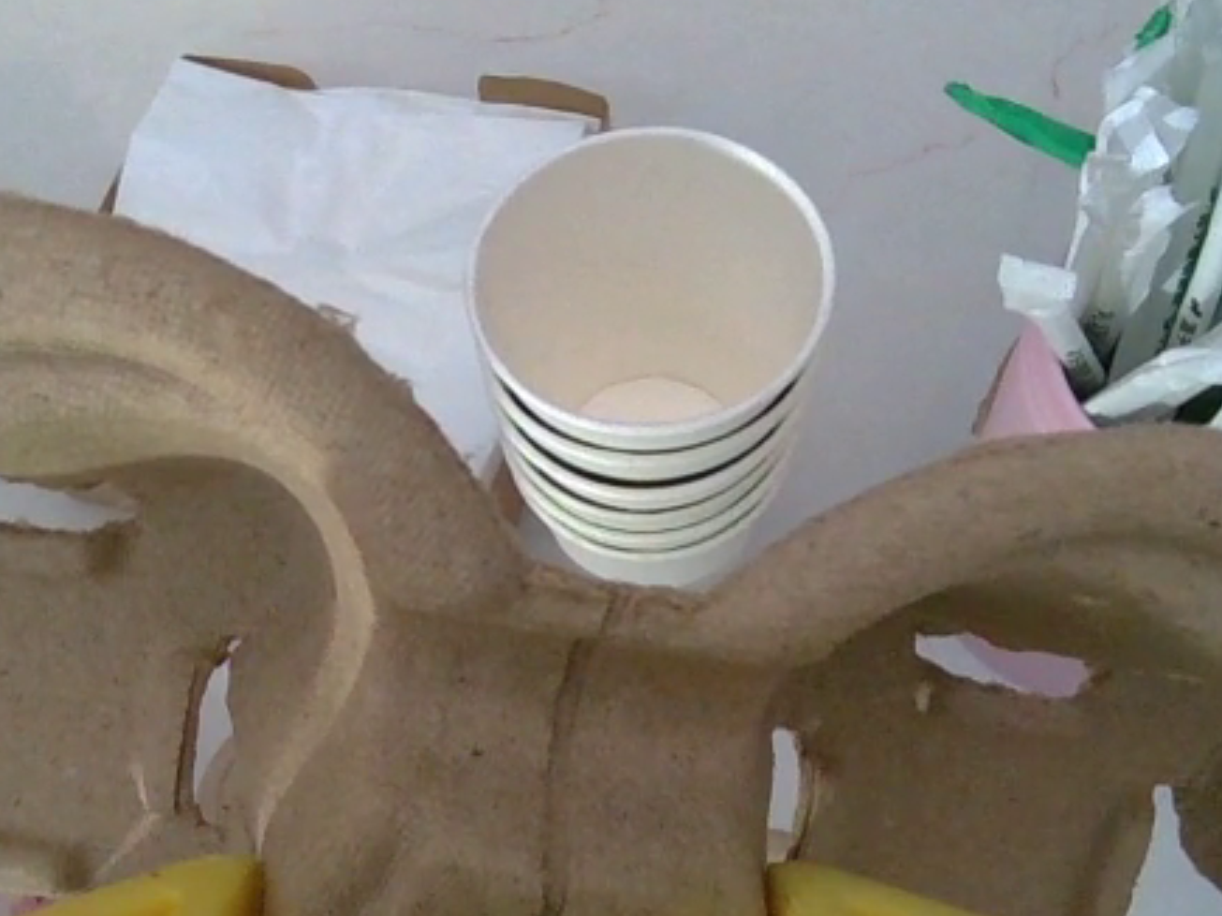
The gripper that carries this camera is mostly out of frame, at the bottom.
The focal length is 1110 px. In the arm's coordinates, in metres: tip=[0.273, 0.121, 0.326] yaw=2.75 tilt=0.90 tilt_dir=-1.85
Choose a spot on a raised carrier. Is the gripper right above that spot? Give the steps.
Raised carrier: at (532, 771)
Spot straight below the gripper: (513, 911)
Error right in the picture ≈ 0.004 m
Error up in the picture ≈ 0.008 m
Picture right, in the arm's axes = (cos(yaw), sin(yaw)) = (cos(2.75), sin(2.75)) = (-0.924, 0.382)
Picture up, in the arm's axes = (-sin(yaw), cos(yaw)) = (-0.382, -0.924)
Move = error right * picture right + error up * picture up = 0.004 * (-0.924, 0.382) + 0.008 * (-0.382, -0.924) = (-0.007, -0.006) m
New position = tip + move = (0.273, 0.121) + (-0.007, -0.006) = (0.266, 0.115) m
Length of the move = sqrt((-0.007)^2 + (-0.006)^2) = 0.009 m
Lined up (within 0.02 m)? 0.009 < 0.02, so yes
